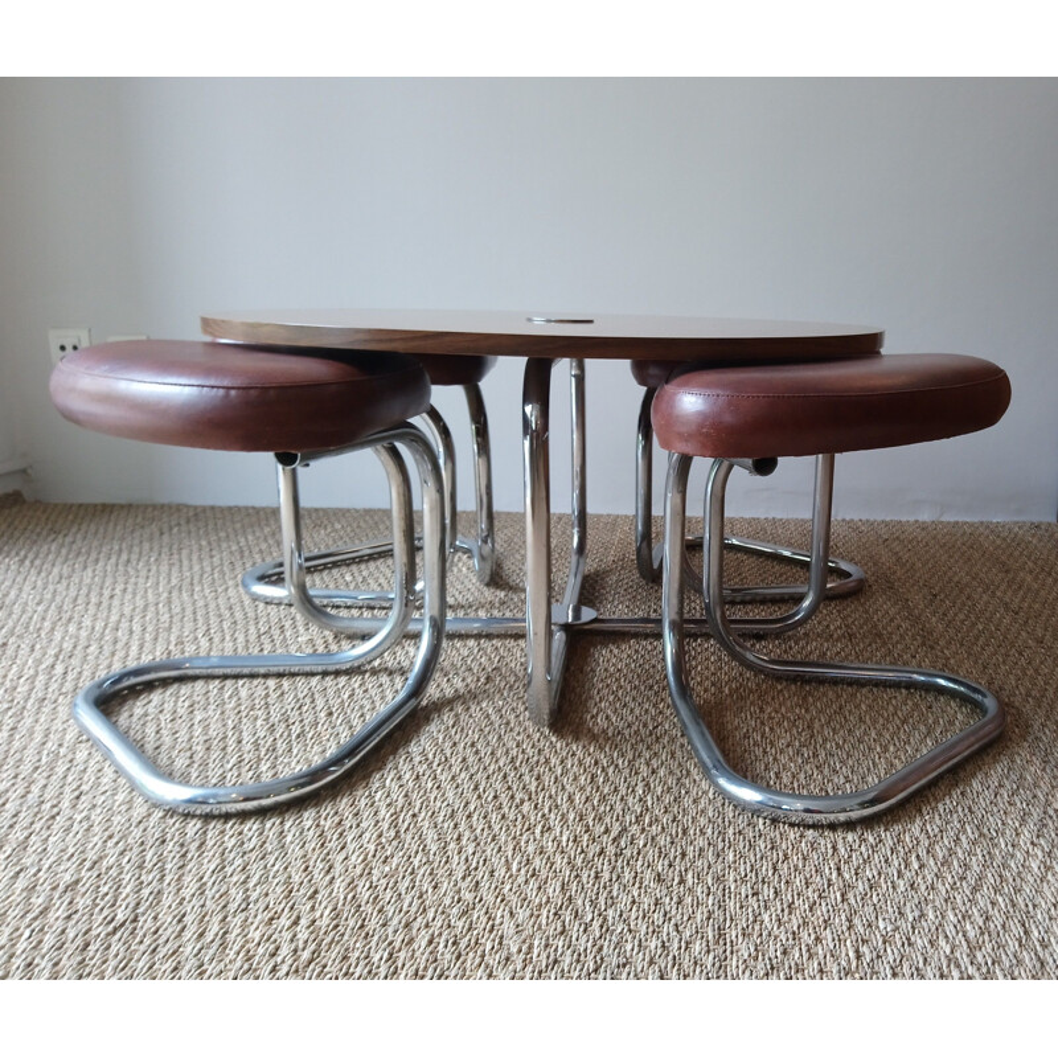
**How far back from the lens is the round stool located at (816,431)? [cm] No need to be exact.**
147

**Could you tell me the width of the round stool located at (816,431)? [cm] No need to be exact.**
35

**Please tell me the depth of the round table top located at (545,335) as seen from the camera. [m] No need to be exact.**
1.51

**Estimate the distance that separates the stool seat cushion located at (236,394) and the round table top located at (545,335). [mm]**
321

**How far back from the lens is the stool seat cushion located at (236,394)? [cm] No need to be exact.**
145

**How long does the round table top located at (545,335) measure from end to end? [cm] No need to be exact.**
73

